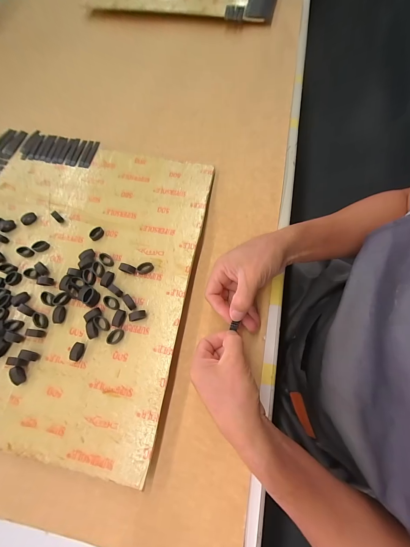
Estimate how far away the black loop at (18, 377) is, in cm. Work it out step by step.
Endpoints: (17, 366), (17, 385)
Real size ≈ 2.4 cm
Size in the image = 385 - 366 = 19 px
Focal length ≈ 250 px
Depth = focal length · real size / size in the image = 250 · 2.4 / 19 = 31.6 cm
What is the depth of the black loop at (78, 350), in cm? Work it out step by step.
Endpoints: (81, 342), (72, 361)
Real size ≈ 2.6 cm
Size in the image = √((81 - 72)² + (361 - 342)²) = 21 px
Depth = focal length · real size / size in the image = 250 · 2.6 / 21 = 31.0 cm
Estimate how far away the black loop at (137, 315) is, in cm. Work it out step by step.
Endpoints: (128, 317), (146, 314)
Real size ≈ 2.3 cm
Size in the image = √((146 - 128)² + (317 - 314)²) = 18 px
Depth = focal length · real size / size in the image = 250 · 2.3 / 18 = 31.9 cm
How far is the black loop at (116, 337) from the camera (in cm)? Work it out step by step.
Endpoints: (108, 344), (122, 329)
Real size ≈ 2.6 cm
Size in the image = √((122 - 108)² + (344 - 329)²) = 21 px
Depth = focal length · real size / size in the image = 250 · 2.6 / 21 = 31.0 cm
